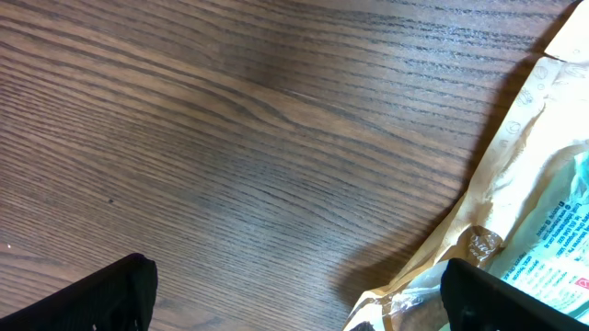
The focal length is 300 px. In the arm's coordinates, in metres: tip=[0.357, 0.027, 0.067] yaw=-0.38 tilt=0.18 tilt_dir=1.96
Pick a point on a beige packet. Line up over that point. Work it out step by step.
Beige packet: pixel (543, 132)
Spot straight below the gripper: (311, 185)
Error right in the picture ≈ 0.100 m
Error up in the picture ≈ 0.037 m
Picture right, in the arm's axes = (cos(yaw), sin(yaw)) = (cos(-0.38), sin(-0.38)) = (0.929, -0.371)
Picture up, in the arm's axes = (-sin(yaw), cos(yaw)) = (0.371, 0.929)
Move = error right * picture right + error up * picture up = 0.100 * (0.929, -0.371) + 0.037 * (0.371, 0.929) = (0.107, -0.003) m
Goal = tip + move = (0.357, 0.027) + (0.107, -0.003) = (0.464, 0.024) m
Length of the move = sqrt(0.107^2 + (-0.003)^2) = 0.107 m
Lined up to begin with (within 0.02 m)? 0.107 >= 0.02, so no
